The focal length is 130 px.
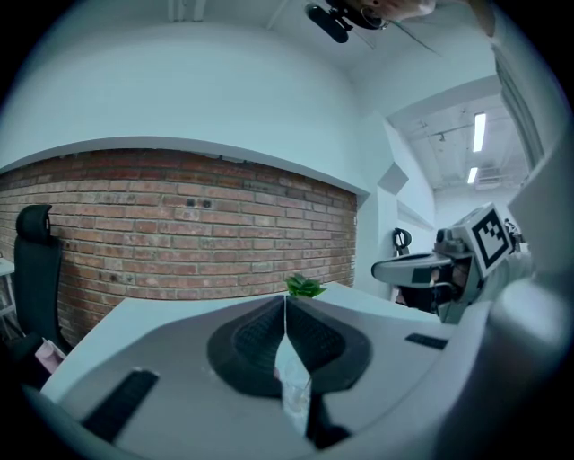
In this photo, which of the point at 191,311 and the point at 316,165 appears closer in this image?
the point at 191,311

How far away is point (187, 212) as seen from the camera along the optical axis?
20.10 inches

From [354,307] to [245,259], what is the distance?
55.9 centimetres

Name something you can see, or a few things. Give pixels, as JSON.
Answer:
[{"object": "cup", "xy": [292, 388]}]

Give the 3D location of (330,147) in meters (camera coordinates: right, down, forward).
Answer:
(0.272, -0.504, 0.741)

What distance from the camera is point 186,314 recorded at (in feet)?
1.29

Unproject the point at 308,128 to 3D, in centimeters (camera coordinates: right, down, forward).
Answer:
(12.3, -57.8, 66.2)

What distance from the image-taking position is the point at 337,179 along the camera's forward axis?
0.76 m

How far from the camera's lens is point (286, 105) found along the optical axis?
0.60 m

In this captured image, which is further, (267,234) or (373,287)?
(373,287)

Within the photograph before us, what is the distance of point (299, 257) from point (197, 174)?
2.215 feet

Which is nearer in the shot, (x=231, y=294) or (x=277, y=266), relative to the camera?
(x=231, y=294)

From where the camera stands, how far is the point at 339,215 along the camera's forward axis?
0.95 metres

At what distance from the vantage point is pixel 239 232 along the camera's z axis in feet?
2.03

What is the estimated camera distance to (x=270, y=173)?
69.7cm

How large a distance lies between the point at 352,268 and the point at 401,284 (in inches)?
39.71

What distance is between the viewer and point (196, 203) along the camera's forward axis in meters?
0.53

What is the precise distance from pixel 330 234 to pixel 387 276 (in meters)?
0.77
